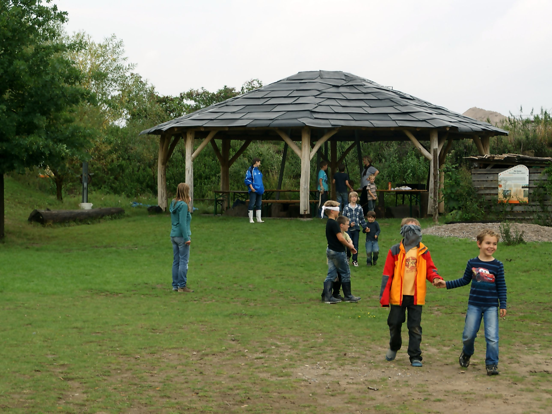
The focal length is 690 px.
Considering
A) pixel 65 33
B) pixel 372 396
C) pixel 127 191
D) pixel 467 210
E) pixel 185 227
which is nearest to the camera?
pixel 372 396

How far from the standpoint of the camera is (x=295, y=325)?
8774 millimetres

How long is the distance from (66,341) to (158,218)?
15174 millimetres

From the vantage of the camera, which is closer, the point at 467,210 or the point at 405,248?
the point at 405,248

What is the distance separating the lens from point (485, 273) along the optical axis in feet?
21.4

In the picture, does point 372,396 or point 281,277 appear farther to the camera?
point 281,277

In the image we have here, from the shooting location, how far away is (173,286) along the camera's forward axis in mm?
11452

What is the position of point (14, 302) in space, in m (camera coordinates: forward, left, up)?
(10.13, 3.87, -1.41)

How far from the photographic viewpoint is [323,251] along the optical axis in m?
15.9

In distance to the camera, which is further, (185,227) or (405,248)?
(185,227)

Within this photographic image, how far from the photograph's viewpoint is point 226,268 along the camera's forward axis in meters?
14.0

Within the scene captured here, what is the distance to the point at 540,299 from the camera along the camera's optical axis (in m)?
10.6

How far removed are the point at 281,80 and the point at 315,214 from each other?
18.7 ft

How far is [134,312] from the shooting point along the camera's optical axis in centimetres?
956

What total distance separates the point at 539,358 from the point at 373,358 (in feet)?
5.58

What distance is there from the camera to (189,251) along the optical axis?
15398 mm

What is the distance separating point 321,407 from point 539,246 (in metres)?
11.5

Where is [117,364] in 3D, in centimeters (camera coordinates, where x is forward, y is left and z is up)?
(678, 157, -156)

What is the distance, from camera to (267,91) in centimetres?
2436

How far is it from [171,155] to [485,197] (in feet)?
54.2

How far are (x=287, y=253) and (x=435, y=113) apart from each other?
31.7 ft

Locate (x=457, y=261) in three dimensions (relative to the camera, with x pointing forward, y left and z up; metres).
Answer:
(14.14, -3.75, -1.12)

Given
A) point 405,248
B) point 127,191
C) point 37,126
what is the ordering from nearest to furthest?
point 405,248 → point 37,126 → point 127,191
